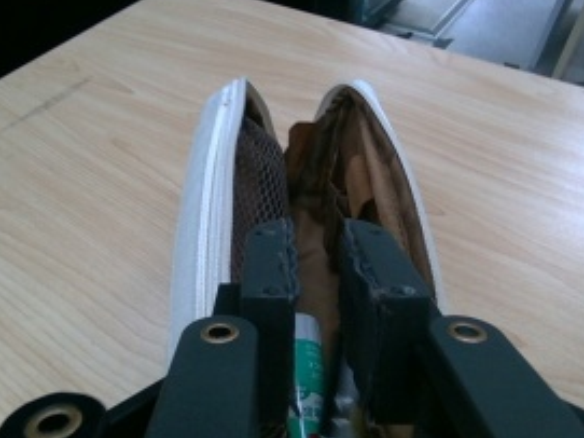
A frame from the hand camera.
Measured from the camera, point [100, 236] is 0.296 meters away.
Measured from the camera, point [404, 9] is 1.838 meters away.
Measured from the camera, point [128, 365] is 0.237 meters away.
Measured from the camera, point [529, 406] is 0.056 meters away.
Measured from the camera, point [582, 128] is 0.349 meters away.
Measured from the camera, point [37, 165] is 0.343 meters away.
